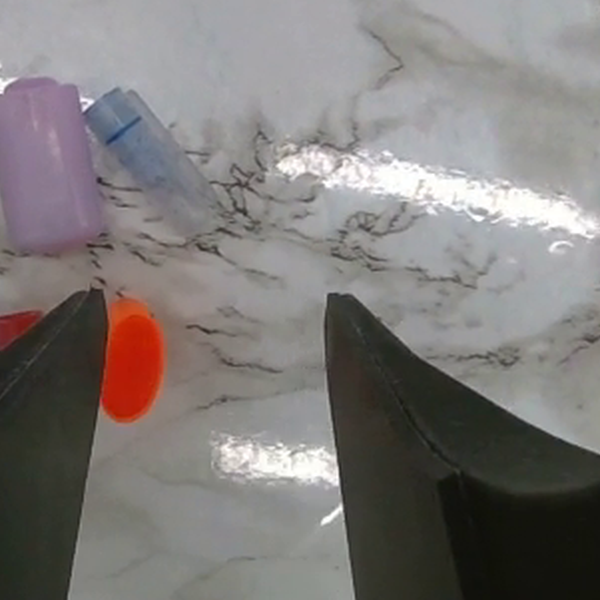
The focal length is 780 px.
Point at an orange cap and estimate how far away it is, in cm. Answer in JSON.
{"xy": [132, 355], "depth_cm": 18.8}
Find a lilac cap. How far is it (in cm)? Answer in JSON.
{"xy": [42, 162], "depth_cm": 19.0}
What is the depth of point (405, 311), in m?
0.23
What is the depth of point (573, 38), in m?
0.24
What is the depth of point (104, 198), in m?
0.21
